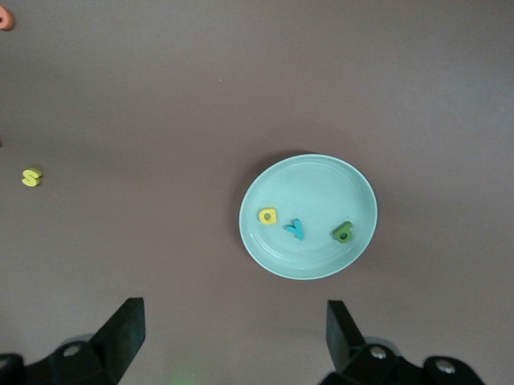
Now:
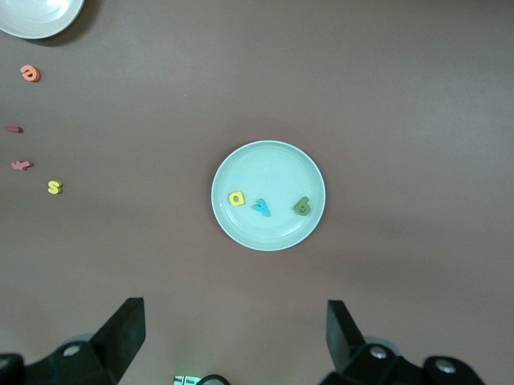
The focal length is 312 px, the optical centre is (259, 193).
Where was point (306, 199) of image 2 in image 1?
[349, 224]
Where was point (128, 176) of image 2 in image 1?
[132, 175]
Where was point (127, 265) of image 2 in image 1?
[121, 277]
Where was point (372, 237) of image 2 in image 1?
[412, 270]
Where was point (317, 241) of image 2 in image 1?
[352, 270]
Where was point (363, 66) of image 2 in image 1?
[449, 76]
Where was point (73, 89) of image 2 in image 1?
[64, 50]
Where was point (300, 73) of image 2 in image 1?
[372, 73]
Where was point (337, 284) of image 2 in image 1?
[364, 315]
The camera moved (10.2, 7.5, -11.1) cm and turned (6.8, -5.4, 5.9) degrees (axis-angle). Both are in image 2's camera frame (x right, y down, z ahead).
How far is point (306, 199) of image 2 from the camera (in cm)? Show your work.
In image 1: (349, 224)
Lens distortion: small
With the camera's turn undone = (349, 224) rotated by (-6.8, 5.4, -5.9) degrees = (389, 252)
Parallax in x = 389 − 306 = 83 px
Pixels from centre = 389 − 259 = 130 px
Depth = (focal length × move right − pixels from centre × move ahead) / parallax = (312 × 10.2 − 130 × (-11.1)) / 83 = (3182.4 − (-1443)) / 83 = 4625.4 / 83 = 55.7 cm
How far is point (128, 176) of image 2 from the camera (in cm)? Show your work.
In image 1: (132, 175)
Lens distortion: small
With the camera's turn undone = (132, 175) rotated by (-6.8, 5.4, -5.9) degrees = (166, 223)
Parallax in y = 223 − 176 = 47 px
Pixels from centre = 223 − 193 = 30 px
Depth = (focal length × move down − pixels from centre × move ahead) / parallax = (312 × 7.5 − 30 × (-11.1)) / 47 = (2340 − (-333)) / 47 = 2673 / 47 = 56.9 cm
